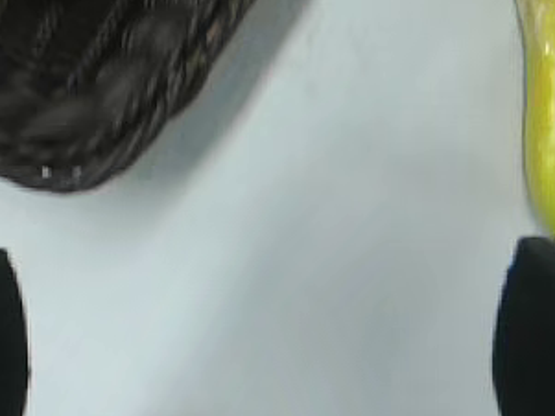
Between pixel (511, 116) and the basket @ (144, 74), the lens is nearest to the basket @ (144, 74).
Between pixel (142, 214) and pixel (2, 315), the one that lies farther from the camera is pixel (142, 214).
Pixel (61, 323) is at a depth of 0.366 metres.
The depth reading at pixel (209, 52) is 0.269 metres.
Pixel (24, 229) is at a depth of 0.360 metres.
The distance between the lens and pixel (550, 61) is 0.349 metres.
